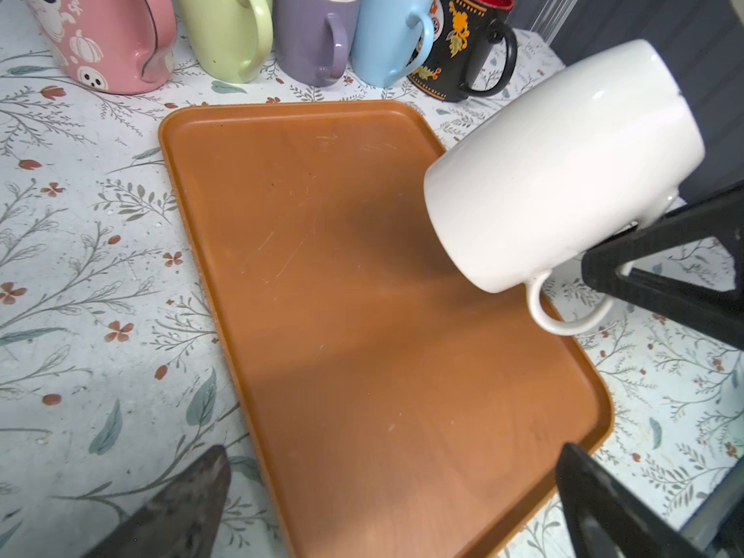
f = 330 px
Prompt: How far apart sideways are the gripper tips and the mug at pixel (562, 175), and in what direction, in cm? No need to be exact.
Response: That's 7 centimetres right.

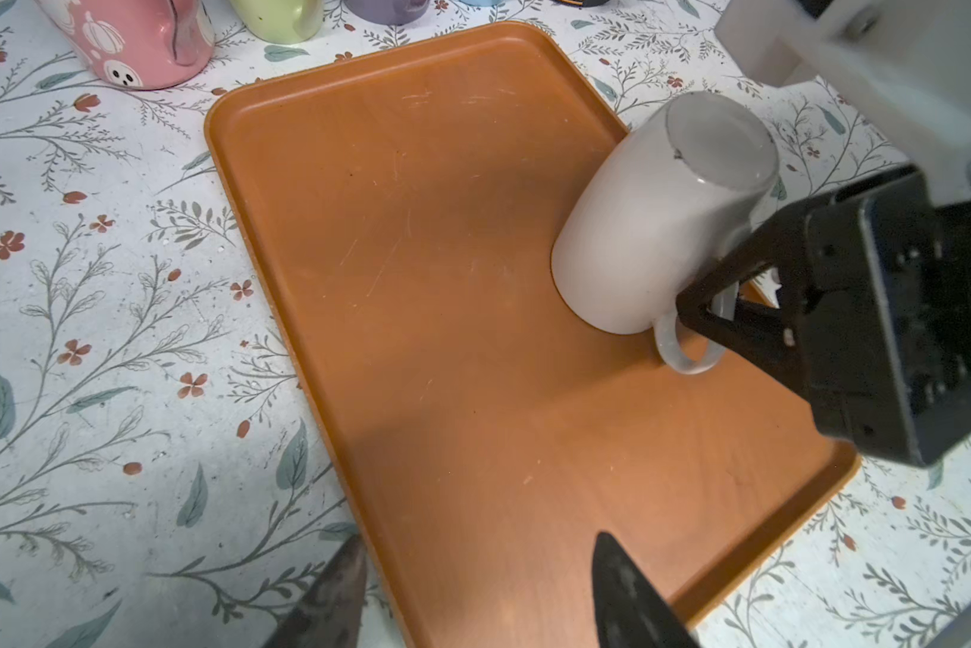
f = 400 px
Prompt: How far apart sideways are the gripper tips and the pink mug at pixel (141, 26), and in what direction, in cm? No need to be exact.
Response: That's 20 centimetres left.

